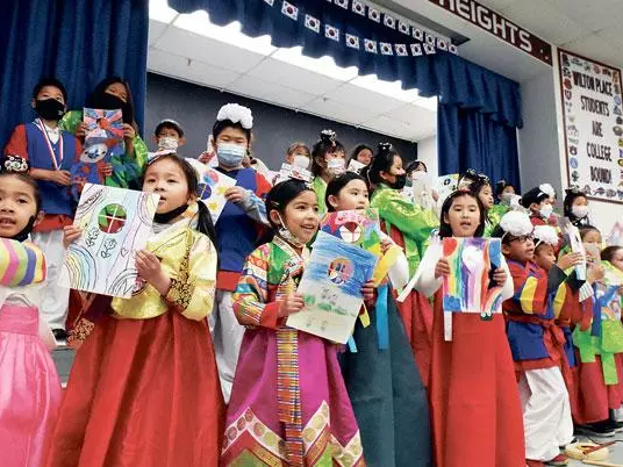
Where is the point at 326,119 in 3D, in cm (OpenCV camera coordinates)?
(17, -136, 630)

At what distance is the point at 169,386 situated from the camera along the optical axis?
140 cm

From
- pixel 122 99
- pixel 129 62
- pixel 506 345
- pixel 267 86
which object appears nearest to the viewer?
pixel 506 345

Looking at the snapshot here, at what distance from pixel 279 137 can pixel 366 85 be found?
44.0 inches

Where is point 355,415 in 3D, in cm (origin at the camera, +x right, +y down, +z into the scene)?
(13, 56, 162)

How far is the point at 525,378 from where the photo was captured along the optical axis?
2.56m

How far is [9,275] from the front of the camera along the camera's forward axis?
1415 mm

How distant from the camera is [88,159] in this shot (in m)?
2.49

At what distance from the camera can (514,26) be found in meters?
4.97

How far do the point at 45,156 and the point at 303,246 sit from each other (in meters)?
1.55

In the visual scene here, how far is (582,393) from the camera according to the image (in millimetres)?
3065

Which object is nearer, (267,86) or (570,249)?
(570,249)

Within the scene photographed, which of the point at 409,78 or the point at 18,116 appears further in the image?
the point at 409,78

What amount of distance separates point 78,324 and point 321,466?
2.46ft

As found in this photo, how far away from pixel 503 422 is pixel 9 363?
1.60 metres

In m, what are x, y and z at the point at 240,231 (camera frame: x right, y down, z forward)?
(-0.29, -0.01, 2.19)

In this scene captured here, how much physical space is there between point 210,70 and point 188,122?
1.82 ft

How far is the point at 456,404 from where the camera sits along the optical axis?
1.85m

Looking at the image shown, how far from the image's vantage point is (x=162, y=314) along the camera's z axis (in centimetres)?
145

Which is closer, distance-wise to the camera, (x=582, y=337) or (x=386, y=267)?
(x=386, y=267)

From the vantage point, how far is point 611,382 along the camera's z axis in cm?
313

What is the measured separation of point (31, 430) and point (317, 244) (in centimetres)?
90

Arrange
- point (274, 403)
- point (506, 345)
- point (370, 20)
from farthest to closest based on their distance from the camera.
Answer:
point (370, 20) → point (506, 345) → point (274, 403)
